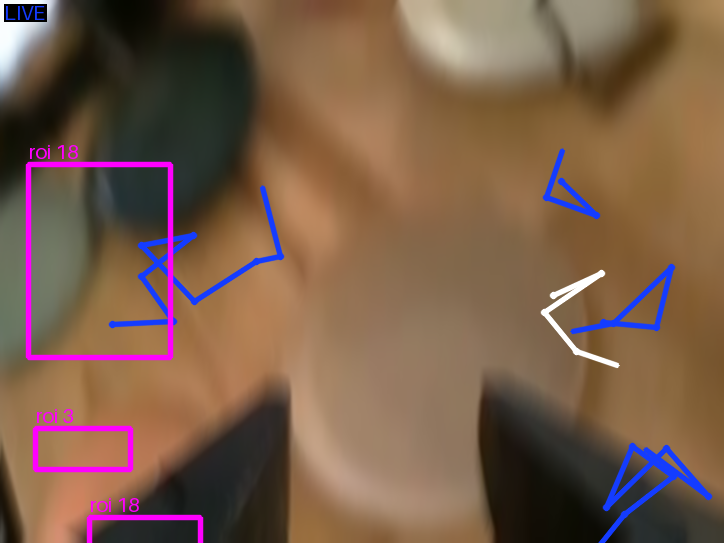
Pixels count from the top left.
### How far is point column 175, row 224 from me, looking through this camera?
About 56.1 centimeters.

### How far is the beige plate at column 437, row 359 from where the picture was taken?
About 40.6 centimeters.

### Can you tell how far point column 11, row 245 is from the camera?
About 68.7 centimeters.

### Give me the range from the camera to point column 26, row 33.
About 81.1 centimeters.

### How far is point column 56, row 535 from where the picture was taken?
About 49.4 centimeters.

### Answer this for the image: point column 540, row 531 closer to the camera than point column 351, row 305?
Yes.

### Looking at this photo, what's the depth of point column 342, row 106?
About 51.2 centimeters.

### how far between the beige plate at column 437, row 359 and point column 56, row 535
About 31.7 centimeters.

